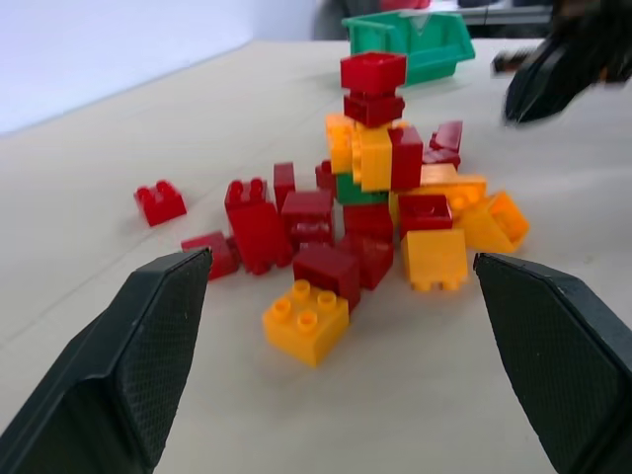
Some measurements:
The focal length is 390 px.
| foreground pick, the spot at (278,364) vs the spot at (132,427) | The spot at (132,427). |
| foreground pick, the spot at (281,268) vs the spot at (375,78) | The spot at (375,78). |
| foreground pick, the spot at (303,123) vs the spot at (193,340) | The spot at (193,340). |
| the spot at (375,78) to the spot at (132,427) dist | 195 millimetres. |
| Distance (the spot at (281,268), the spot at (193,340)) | 155 millimetres. |
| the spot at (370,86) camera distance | 210 millimetres. |
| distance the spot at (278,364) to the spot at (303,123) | 322 millimetres. |
